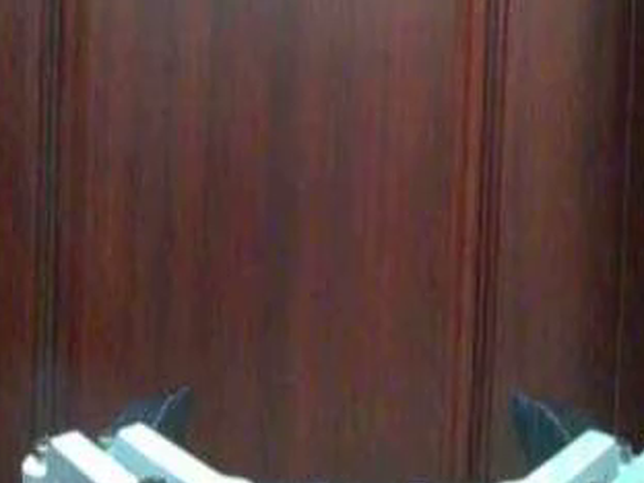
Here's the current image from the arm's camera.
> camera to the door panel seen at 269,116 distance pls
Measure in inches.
Roughly 25.2 in from the viewpoint.
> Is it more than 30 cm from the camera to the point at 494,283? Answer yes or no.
Yes.
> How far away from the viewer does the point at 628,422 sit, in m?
Around 0.603 m.
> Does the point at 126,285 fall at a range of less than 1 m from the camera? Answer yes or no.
Yes.
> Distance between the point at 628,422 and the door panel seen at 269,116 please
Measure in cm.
Roughly 38.8 cm in a straight line.
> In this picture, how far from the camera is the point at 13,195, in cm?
Maybe 65.2 cm.
